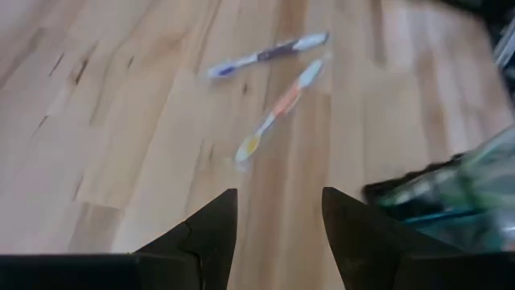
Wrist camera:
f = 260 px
Depth estimate for the toothbrush located at (311, 40), please. In cm, please. -> 34.0 cm from the camera.
For a straight-on approach to the toothbrush located at (311, 40), what lateral and vertical repositioning does the gripper need first? In cm, please. -> Jog 5.8 cm to the right and 7.1 cm up.
